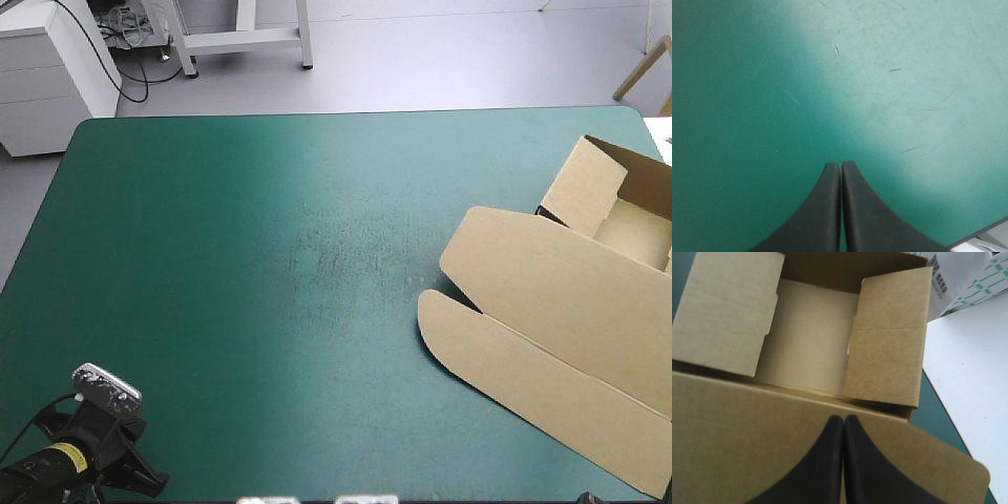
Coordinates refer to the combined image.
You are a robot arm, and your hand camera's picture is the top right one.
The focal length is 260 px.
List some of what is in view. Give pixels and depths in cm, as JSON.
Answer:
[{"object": "bare teal-green cover", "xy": [892, 79], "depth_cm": 19.7}]

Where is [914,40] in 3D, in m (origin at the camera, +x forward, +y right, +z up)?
(0.199, 0.058, 0.056)

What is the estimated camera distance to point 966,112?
0.185 meters

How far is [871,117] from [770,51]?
0.100 m

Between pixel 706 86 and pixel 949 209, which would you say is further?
pixel 706 86

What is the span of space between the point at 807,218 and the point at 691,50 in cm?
21.7

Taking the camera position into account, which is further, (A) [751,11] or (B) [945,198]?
(A) [751,11]

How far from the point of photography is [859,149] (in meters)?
0.192

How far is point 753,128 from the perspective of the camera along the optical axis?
209 mm

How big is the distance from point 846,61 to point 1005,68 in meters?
0.113

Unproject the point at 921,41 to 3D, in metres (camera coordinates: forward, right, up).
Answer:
(0.198, 0.063, 0.054)

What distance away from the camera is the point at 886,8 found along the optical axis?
0.207 meters

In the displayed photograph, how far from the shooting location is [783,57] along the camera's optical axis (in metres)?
0.214

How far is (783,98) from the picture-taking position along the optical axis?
20.9 centimetres

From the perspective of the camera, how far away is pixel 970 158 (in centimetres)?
17.9

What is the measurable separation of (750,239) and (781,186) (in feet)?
0.144

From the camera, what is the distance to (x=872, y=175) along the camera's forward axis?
7.40 inches
